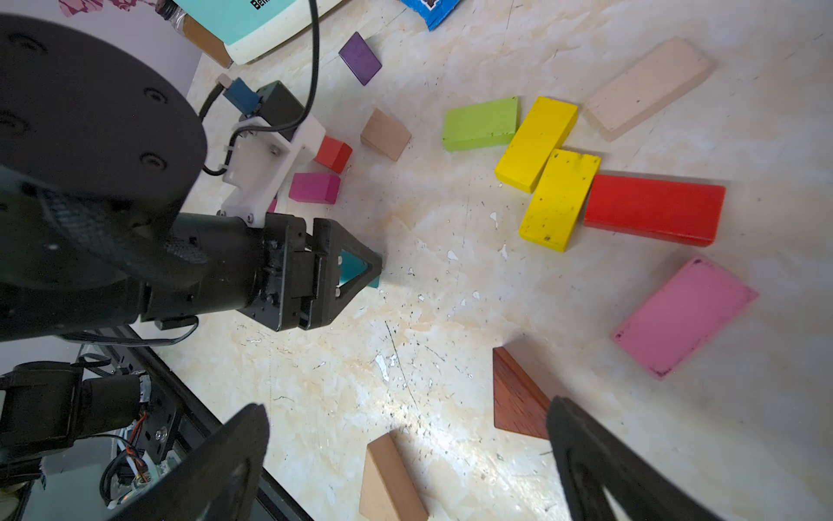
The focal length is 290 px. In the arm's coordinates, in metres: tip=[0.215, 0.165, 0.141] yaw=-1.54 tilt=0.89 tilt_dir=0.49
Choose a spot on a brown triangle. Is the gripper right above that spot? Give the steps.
Brown triangle: pixel (515, 397)
Spot straight below the gripper: (487, 386)
Error right in the picture: about 0.016 m
Error up in the picture: about -0.004 m
Picture right, in the arm's axes = (cos(yaw), sin(yaw)) = (cos(-1.54), sin(-1.54)) = (0.031, -1.000)
Picture up, in the arm's axes = (-sin(yaw), cos(yaw)) = (1.000, 0.031)
Move = error right * picture right + error up * picture up = 0.016 * (0.031, -1.000) + (-0.004) * (1.000, 0.031) = (-0.004, -0.016) m
Target = tip + move = (0.215, 0.165) + (-0.004, -0.016) = (0.211, 0.149) m
Distance to move = sqrt((-0.004)^2 + (-0.016)^2) = 0.016 m
Lined up (within 0.02 m)? 0.016 < 0.02, so yes
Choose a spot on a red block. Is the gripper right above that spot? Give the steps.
Red block: pixel (653, 209)
Spot straight below the gripper: (487, 386)
Error right in the picture: about 0.100 m
Error up in the picture: about 0.093 m
Picture right, in the arm's axes = (cos(yaw), sin(yaw)) = (cos(-1.54), sin(-1.54)) = (0.031, -1.000)
Picture up, in the arm's axes = (-sin(yaw), cos(yaw)) = (1.000, 0.031)
Move = error right * picture right + error up * picture up = 0.100 * (0.031, -1.000) + 0.093 * (1.000, 0.031) = (0.096, -0.097) m
Target = tip + move = (0.215, 0.165) + (0.096, -0.097) = (0.311, 0.068) m
Distance to move = sqrt(0.096^2 + (-0.097)^2) = 0.136 m
Lined up (within 0.02 m)? 0.136 >= 0.02, so no
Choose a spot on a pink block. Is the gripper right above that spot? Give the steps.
Pink block: pixel (683, 315)
Spot straight below the gripper: (487, 386)
Error right in the picture: about 0.102 m
Error up in the picture: about 0.036 m
Picture right, in the arm's axes = (cos(yaw), sin(yaw)) = (cos(-1.54), sin(-1.54)) = (0.031, -1.000)
Picture up, in the arm's axes = (-sin(yaw), cos(yaw)) = (1.000, 0.031)
Move = error right * picture right + error up * picture up = 0.102 * (0.031, -1.000) + 0.036 * (1.000, 0.031) = (0.039, -0.101) m
Target = tip + move = (0.215, 0.165) + (0.039, -0.101) = (0.254, 0.064) m
Distance to move = sqrt(0.039^2 + (-0.101)^2) = 0.108 m
Lined up (within 0.02 m)? 0.108 >= 0.02, so no
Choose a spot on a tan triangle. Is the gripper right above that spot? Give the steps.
Tan triangle: pixel (387, 482)
Spot straight below the gripper: (487, 386)
Error right in the picture: about -0.075 m
Error up in the picture: about -0.061 m
Picture right, in the arm's axes = (cos(yaw), sin(yaw)) = (cos(-1.54), sin(-1.54)) = (0.031, -1.000)
Picture up, in the arm's axes = (-sin(yaw), cos(yaw)) = (1.000, 0.031)
Move = error right * picture right + error up * picture up = -0.075 * (0.031, -1.000) + (-0.061) * (1.000, 0.031) = (-0.063, 0.073) m
Target = tip + move = (0.215, 0.165) + (-0.063, 0.073) = (0.152, 0.238) m
Distance to move = sqrt((-0.063)^2 + 0.073^2) = 0.096 m
Lined up (within 0.02 m)? 0.096 >= 0.02, so no
